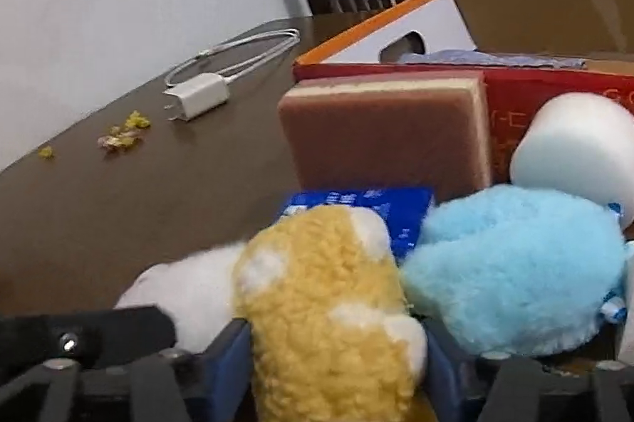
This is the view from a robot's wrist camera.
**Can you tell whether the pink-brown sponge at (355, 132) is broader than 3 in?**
No

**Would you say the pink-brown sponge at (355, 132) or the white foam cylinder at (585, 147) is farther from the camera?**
The pink-brown sponge

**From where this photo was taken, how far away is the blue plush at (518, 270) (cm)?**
16.7 cm

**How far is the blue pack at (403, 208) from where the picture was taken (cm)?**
23.3 cm

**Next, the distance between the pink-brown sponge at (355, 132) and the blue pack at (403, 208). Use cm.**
4.3 cm

